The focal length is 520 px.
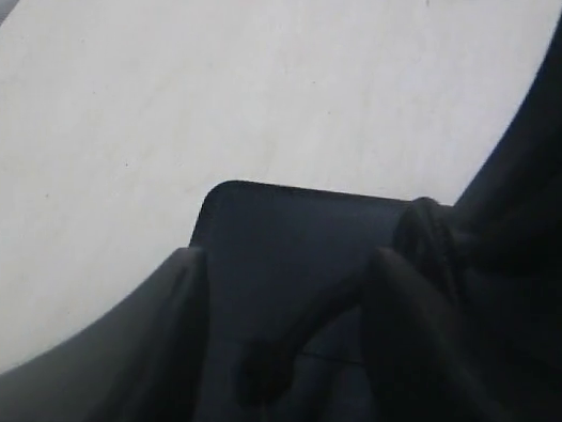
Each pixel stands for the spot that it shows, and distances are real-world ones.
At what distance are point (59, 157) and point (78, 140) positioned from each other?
0.015 metres

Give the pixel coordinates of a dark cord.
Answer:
(323, 323)

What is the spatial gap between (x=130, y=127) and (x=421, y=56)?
0.599 ft

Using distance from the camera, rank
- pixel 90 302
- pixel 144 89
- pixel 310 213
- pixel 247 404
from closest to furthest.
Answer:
1. pixel 247 404
2. pixel 310 213
3. pixel 90 302
4. pixel 144 89

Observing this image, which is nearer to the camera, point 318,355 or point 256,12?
point 318,355

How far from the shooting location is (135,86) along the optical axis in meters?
0.345

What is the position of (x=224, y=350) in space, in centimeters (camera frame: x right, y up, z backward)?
(-1.9, -4.7, -18.2)

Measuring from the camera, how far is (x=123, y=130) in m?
0.329

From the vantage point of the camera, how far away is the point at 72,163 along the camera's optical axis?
12.82 inches

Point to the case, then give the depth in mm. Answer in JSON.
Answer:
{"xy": [269, 220], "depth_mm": 201}

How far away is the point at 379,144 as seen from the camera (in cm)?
28.1

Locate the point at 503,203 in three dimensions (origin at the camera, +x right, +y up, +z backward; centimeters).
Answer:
(5.2, 0.2, -12.2)

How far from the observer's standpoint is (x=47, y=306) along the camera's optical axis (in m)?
0.283

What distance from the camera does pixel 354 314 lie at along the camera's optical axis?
0.583ft

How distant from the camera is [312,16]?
1.109 feet

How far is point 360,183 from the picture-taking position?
10.75 inches

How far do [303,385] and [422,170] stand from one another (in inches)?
5.48

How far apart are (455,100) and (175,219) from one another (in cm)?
16.6

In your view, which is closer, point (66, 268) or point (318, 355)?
point (318, 355)
